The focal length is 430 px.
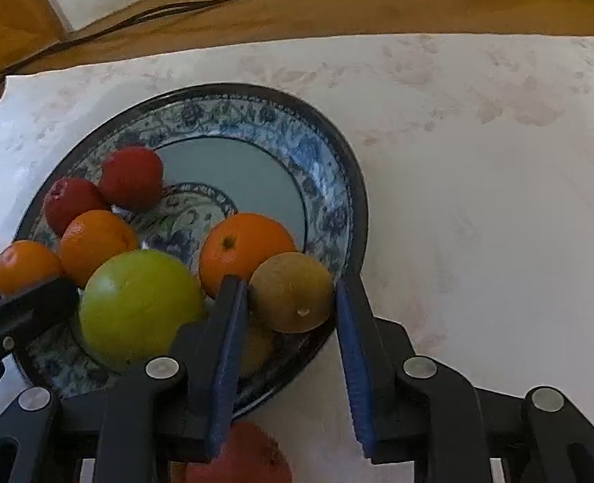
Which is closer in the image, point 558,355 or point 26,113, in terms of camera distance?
point 558,355

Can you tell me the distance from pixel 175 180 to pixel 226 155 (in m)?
0.028

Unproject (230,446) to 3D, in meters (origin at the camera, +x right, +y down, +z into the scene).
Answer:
(-0.019, 0.061, 0.116)

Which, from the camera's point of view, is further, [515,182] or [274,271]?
[515,182]

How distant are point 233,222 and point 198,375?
7.1 cm

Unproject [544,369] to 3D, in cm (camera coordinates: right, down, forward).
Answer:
(8.4, 4.7, 12.6)

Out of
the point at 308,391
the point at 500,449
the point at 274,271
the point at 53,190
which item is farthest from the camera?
the point at 53,190

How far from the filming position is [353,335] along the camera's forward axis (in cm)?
9.6

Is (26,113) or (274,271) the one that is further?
(26,113)

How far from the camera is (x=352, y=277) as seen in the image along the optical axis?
12.0 centimetres

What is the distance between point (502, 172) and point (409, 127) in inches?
2.00

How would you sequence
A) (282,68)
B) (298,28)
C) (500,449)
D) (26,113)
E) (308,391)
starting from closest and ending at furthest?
(500,449), (308,391), (282,68), (298,28), (26,113)

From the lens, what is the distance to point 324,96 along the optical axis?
0.724 ft

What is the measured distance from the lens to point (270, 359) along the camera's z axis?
0.135 meters

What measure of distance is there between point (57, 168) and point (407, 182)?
18.3 cm

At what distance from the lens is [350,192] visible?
0.161 meters

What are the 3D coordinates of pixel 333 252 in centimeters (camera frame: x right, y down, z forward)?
(1.3, 0.4, 15.7)

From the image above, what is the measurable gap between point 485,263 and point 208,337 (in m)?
0.108

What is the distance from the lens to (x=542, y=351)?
0.129m

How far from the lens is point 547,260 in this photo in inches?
5.66

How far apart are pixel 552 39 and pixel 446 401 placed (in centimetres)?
23.9

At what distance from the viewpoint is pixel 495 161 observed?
172 mm

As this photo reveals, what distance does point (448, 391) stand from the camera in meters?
0.074
